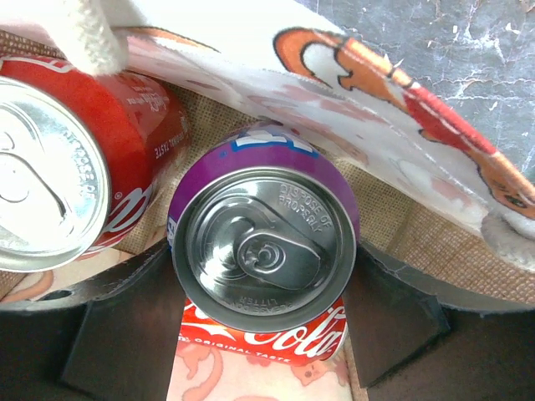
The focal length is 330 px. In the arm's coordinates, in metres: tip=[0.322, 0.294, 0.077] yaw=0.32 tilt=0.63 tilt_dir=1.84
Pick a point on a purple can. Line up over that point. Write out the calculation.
Purple can: pixel (262, 221)
Spot straight below the gripper: (263, 238)
Offset right in the image ≈ -0.003 m
Offset up in the image ≈ 0.024 m
Image right, in the arm's axes = (cos(yaw), sin(yaw)) = (cos(0.32), sin(0.32)) = (0.949, 0.315)
Image up, in the arm's axes = (-sin(yaw), cos(yaw)) = (-0.315, 0.949)
Move = offset right * image right + offset up * image up = -0.003 * (0.949, 0.315) + 0.024 * (-0.315, 0.949) = (-0.010, 0.022) m
New position = tip + move = (0.322, 0.294) + (-0.010, 0.022) = (0.312, 0.316) m
Distance to move = sqrt((-0.010)^2 + 0.022^2) = 0.024 m
Lined up before the move (within 0.02 m)? 0.024 >= 0.02, so no
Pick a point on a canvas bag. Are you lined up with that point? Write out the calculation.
Canvas bag: pixel (272, 60)
Spot straight below the gripper: (263, 238)
Offset right in the image ≈ -0.001 m
Offset up in the image ≈ 0.066 m
Image right, in the arm's axes = (cos(yaw), sin(yaw)) = (cos(0.32), sin(0.32)) = (0.949, 0.315)
Image up, in the arm's axes = (-sin(yaw), cos(yaw)) = (-0.315, 0.949)
Move = offset right * image right + offset up * image up = -0.001 * (0.949, 0.315) + 0.066 * (-0.315, 0.949) = (-0.022, 0.062) m
New position = tip + move = (0.322, 0.294) + (-0.022, 0.062) = (0.300, 0.356) m
Distance to move = sqrt((-0.022)^2 + 0.062^2) = 0.066 m
Lined up (within 0.02 m)? 0.066 >= 0.02, so no
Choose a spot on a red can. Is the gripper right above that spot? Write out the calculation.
Red can: pixel (112, 131)
Spot straight below the gripper: (263, 238)
Offset right in the image ≈ -0.044 m
Offset up in the image ≈ 0.051 m
Image right, in the arm's axes = (cos(yaw), sin(yaw)) = (cos(0.32), sin(0.32)) = (0.949, 0.315)
Image up, in the arm's axes = (-sin(yaw), cos(yaw)) = (-0.315, 0.949)
Move = offset right * image right + offset up * image up = -0.044 * (0.949, 0.315) + 0.051 * (-0.315, 0.949) = (-0.058, 0.035) m
New position = tip + move = (0.322, 0.294) + (-0.058, 0.035) = (0.264, 0.329) m
Distance to move = sqrt((-0.058)^2 + 0.035^2) = 0.068 m
Lined up (within 0.02 m)? 0.068 >= 0.02, so no
